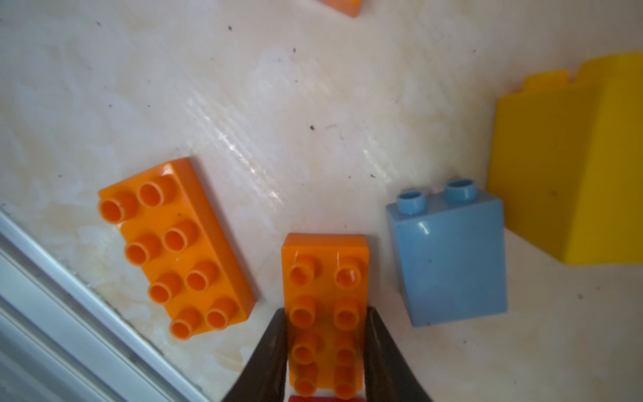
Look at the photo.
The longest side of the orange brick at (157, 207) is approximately six centimetres.
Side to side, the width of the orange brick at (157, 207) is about three centimetres.
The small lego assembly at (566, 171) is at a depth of five centimetres.
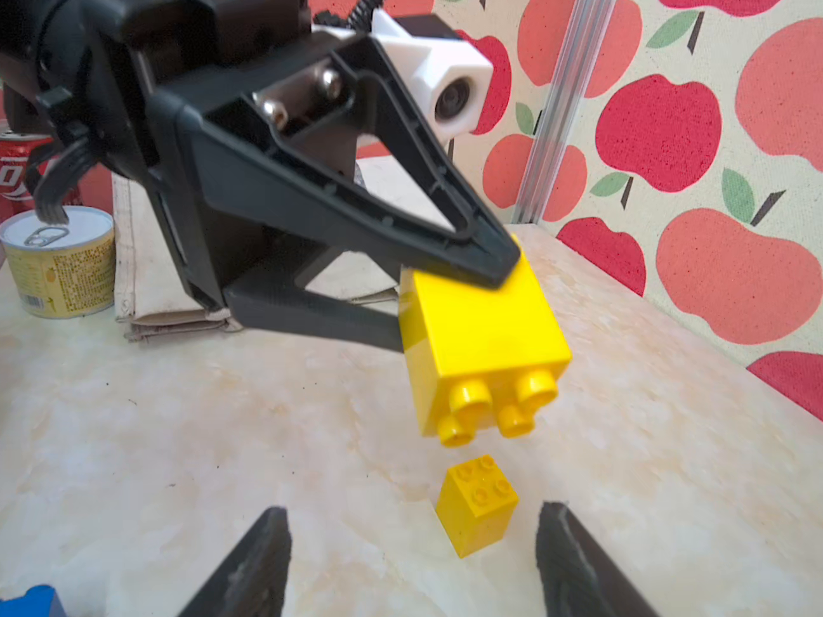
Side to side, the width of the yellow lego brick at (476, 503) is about five centimetres.
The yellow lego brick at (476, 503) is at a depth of twenty-four centimetres.
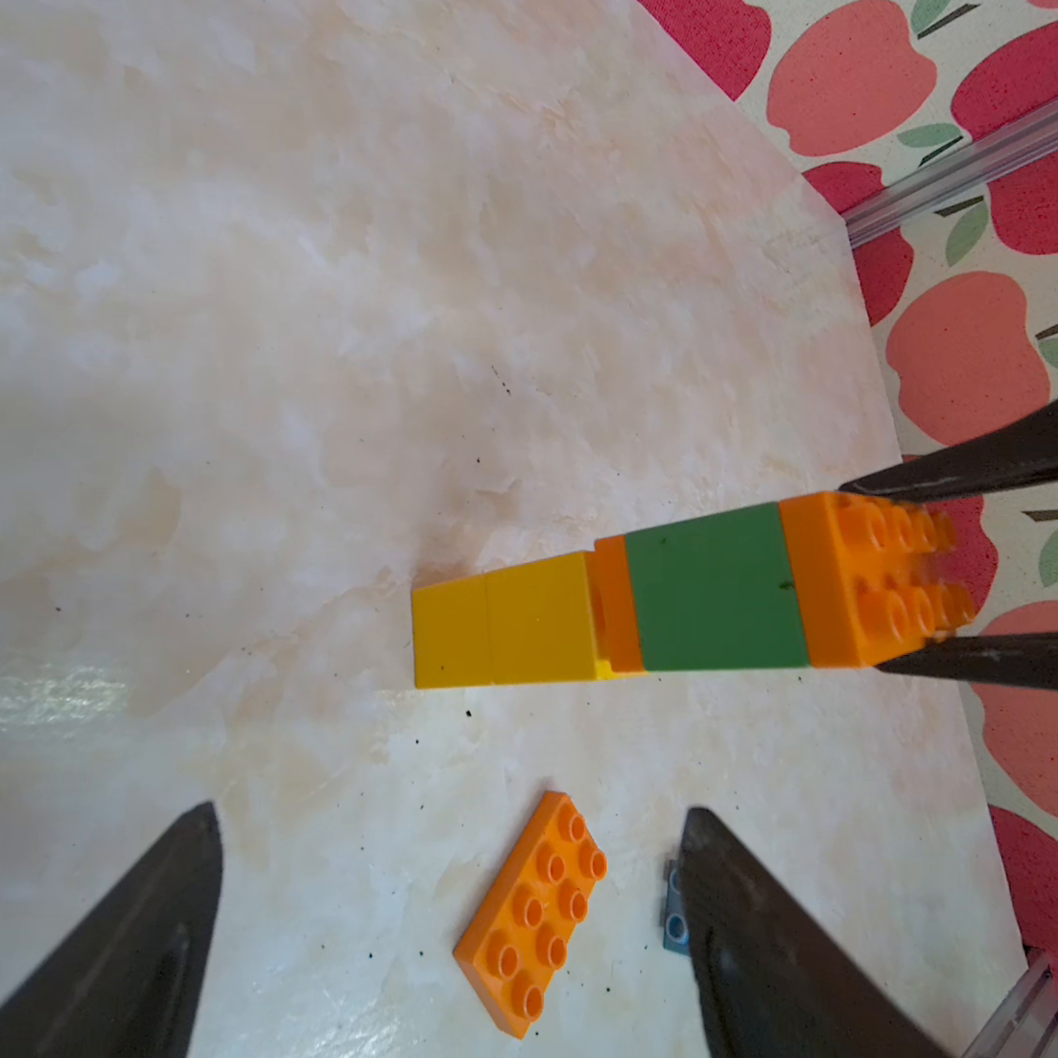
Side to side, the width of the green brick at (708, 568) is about four centimetres.
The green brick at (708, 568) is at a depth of fifteen centimetres.
